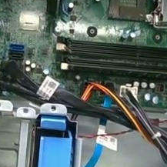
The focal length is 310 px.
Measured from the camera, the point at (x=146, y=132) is 296 mm away.
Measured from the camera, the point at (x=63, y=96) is 277 mm away.
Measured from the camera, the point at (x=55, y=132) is 203 mm away.
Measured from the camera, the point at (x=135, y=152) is 369 mm away.
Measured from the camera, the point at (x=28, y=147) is 203 mm away.
